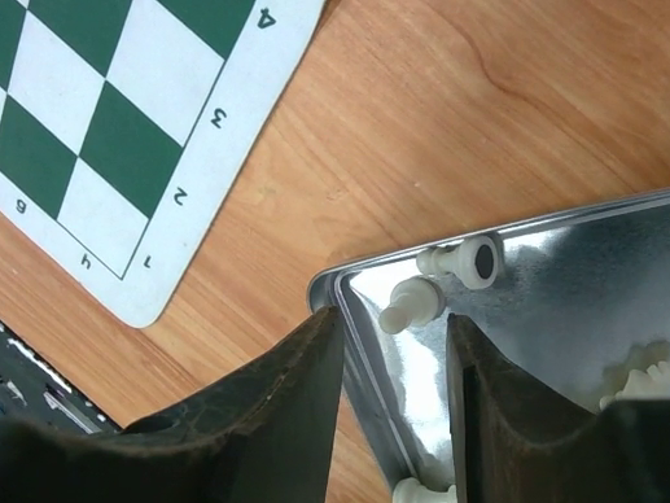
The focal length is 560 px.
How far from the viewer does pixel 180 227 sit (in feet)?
0.717

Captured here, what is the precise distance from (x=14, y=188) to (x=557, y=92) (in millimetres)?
224

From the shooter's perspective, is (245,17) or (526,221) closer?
(526,221)

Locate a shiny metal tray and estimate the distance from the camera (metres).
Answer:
(598,272), 0.149 metres

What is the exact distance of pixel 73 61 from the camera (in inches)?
8.29

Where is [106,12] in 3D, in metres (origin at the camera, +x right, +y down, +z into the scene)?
(-0.074, -0.079, 0.195)

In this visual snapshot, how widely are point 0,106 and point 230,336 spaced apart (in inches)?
4.99

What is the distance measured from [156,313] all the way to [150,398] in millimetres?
53

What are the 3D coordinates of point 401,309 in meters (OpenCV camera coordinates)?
(0.020, 0.017, 0.166)

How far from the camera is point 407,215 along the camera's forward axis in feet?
0.566

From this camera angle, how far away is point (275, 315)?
216 mm

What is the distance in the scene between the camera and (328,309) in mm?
156

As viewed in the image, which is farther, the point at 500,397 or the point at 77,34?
the point at 77,34

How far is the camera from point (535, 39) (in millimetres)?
136

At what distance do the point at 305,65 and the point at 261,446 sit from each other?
12.4cm

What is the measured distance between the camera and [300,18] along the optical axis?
6.38 inches

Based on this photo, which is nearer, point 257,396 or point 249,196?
point 257,396

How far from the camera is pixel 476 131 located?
0.499 ft
